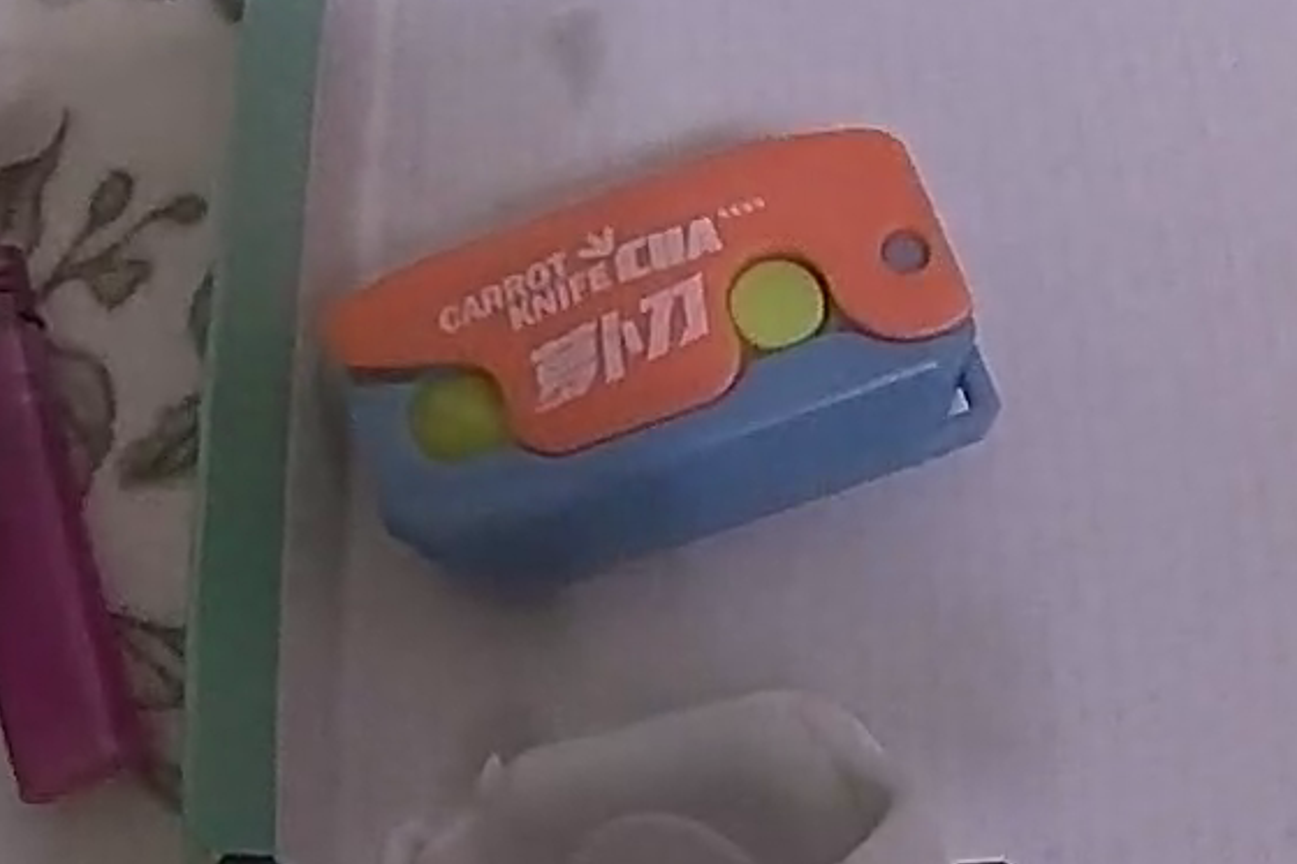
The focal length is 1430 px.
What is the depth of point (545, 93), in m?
0.190
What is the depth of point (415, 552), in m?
0.160
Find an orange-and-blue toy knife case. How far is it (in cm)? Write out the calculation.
Pixel: (719, 339)
Edge pixels: (364, 459), (955, 262)
Size in the image = sqrt((955 - 364)^2 + (459 - 262)^2) = 623 px
Actual size ≈ 6.9 cm
Depth = focal length * actual size / size in the image = 1430 * 6.9 / 623 = 15.8 cm
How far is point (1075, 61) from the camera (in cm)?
17.7
